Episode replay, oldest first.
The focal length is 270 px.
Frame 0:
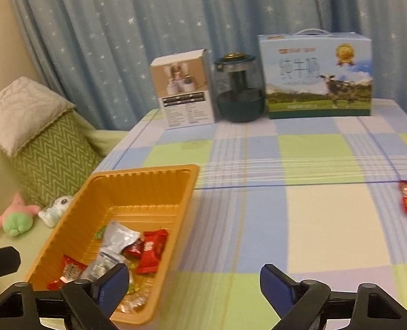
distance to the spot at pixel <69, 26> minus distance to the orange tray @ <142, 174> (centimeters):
74
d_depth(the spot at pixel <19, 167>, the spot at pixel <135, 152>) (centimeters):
39
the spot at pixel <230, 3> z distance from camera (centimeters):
79
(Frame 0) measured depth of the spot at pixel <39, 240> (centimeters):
95
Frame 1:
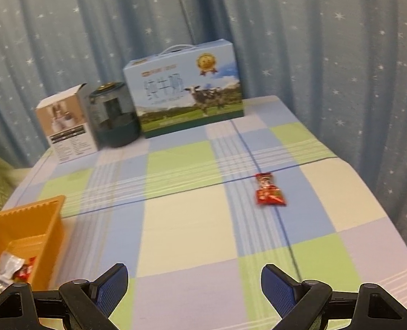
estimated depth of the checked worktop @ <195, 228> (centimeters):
41
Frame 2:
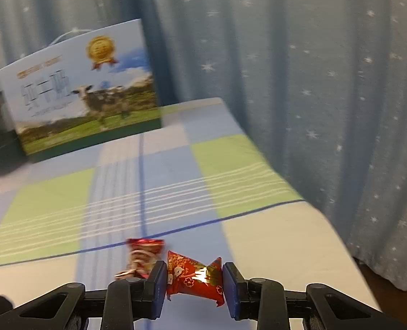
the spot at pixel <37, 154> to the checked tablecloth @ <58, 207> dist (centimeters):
20
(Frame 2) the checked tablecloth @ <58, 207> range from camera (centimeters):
32
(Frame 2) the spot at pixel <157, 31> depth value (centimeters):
58
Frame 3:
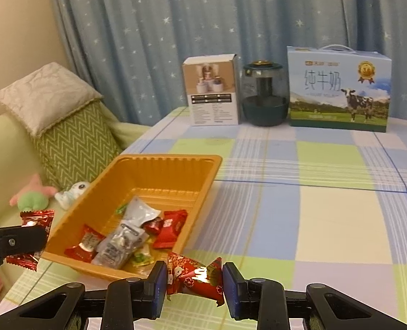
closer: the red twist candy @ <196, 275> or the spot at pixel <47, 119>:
red twist candy @ <196, 275>
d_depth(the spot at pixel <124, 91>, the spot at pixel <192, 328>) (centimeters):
125
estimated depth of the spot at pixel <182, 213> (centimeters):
40
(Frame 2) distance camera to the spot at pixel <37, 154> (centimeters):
45
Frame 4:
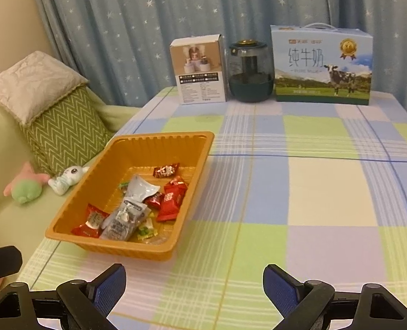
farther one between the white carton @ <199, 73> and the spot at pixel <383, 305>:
white carton @ <199, 73>
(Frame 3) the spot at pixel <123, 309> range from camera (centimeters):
7
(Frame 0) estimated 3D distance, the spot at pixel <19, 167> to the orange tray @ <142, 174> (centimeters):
95
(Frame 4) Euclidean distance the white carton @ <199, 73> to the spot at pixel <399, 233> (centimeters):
62
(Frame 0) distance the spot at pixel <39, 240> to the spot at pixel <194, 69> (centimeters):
91
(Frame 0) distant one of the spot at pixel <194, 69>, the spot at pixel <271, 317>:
spot at pixel <194, 69>
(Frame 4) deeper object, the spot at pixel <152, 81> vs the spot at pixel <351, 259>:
spot at pixel <152, 81>
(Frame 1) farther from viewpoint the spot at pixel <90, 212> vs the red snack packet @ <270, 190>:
spot at pixel <90, 212>
